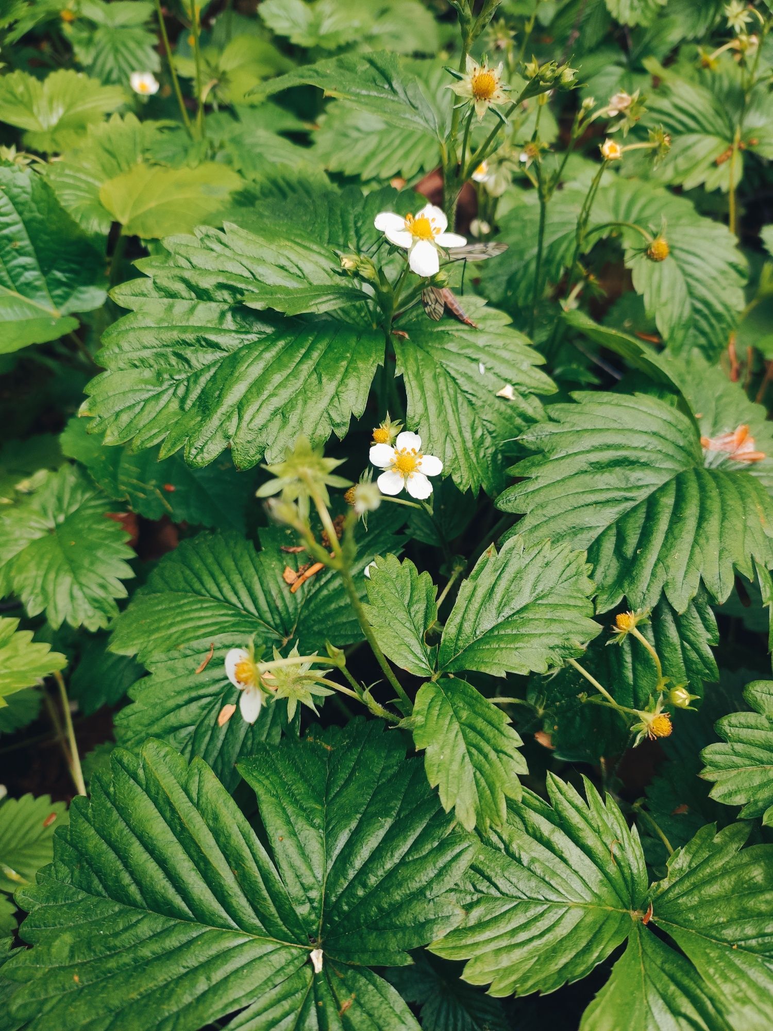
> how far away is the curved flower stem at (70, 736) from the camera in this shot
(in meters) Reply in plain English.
Roughly 0.190 metres from the viewpoint.
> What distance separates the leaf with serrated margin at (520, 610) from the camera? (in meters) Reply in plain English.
I'd estimate 0.150 metres.
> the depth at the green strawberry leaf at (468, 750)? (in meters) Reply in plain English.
0.136 metres.
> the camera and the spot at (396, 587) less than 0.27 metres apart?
yes
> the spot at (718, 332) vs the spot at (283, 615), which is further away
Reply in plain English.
The more distant is the spot at (718, 332).
